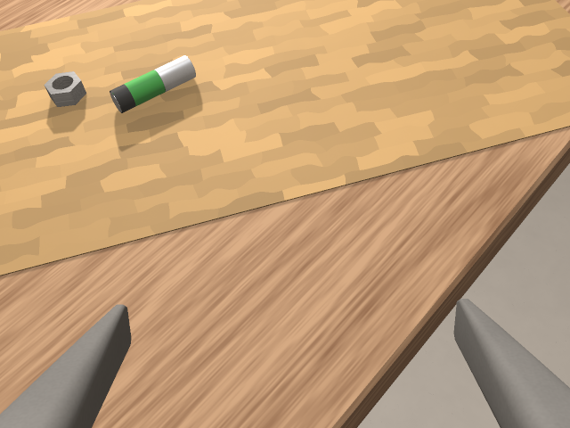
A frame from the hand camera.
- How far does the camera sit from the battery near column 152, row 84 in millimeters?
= 347
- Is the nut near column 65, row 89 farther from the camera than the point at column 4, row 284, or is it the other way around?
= nut near column 65, row 89
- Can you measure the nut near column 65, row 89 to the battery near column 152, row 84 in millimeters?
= 53
